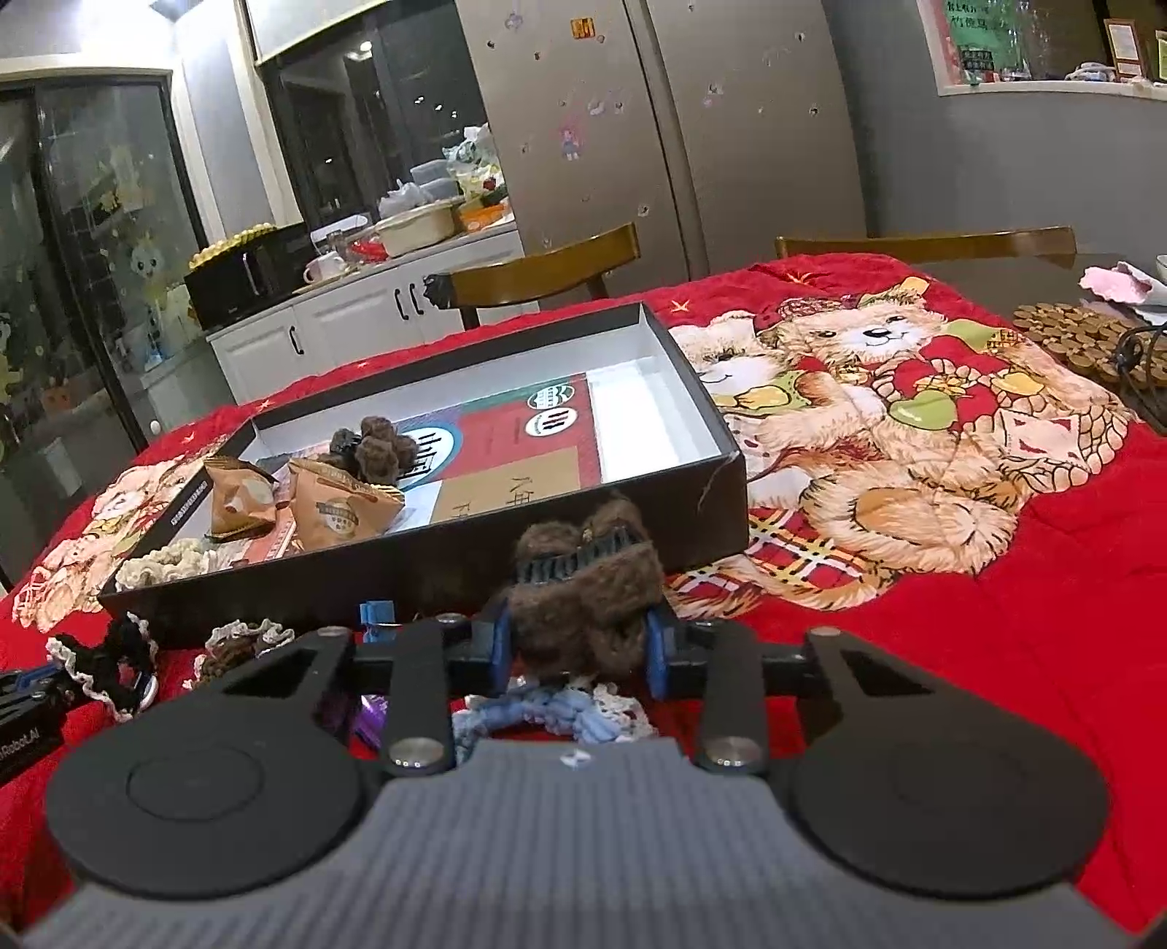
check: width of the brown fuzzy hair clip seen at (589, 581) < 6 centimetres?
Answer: yes
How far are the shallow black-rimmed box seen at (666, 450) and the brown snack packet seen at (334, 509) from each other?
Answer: approximately 15.1 centimetres
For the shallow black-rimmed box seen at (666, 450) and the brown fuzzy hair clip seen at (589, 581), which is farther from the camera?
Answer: the shallow black-rimmed box
